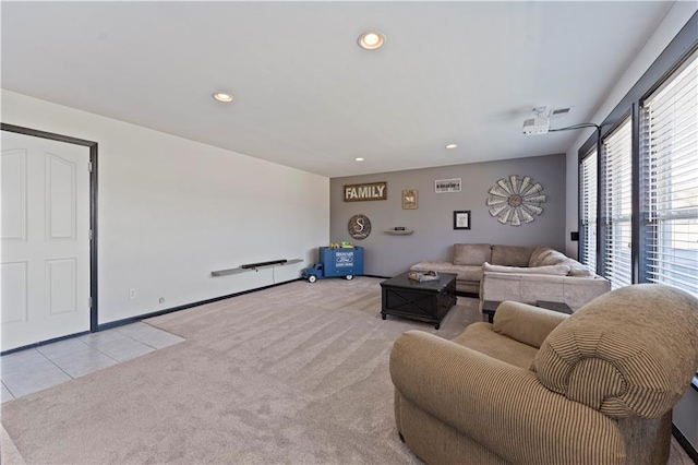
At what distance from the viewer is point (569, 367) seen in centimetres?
91

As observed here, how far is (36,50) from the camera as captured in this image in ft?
6.50

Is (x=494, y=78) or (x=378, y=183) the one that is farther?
(x=378, y=183)

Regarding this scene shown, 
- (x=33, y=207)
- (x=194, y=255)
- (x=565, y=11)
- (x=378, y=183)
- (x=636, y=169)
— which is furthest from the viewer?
(x=378, y=183)

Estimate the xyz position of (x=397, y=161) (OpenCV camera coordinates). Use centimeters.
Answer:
(89, -130, 524)

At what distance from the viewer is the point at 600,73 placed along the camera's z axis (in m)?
2.26

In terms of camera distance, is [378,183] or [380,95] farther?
[378,183]

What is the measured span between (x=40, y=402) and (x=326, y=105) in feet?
10.3

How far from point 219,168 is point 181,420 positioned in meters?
3.56

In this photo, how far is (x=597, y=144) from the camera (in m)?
3.10

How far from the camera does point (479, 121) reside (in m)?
3.28

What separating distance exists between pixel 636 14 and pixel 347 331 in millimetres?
3209

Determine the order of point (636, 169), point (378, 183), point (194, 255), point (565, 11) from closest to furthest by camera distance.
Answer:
point (565, 11) < point (636, 169) < point (194, 255) < point (378, 183)

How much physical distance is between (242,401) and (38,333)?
2.49 meters

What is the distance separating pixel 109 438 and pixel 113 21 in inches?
93.3

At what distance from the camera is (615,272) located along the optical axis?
9.18ft

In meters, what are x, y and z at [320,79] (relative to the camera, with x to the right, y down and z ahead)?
(-0.24, -1.25, 2.33)

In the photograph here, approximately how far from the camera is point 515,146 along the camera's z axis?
14.2 feet

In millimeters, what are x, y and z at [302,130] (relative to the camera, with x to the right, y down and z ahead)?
(-578, -1271, 3576)

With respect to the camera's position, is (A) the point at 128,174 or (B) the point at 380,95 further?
(A) the point at 128,174

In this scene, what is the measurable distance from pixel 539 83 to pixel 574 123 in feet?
4.67

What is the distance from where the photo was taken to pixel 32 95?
2.66 meters

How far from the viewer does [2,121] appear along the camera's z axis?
2.55m
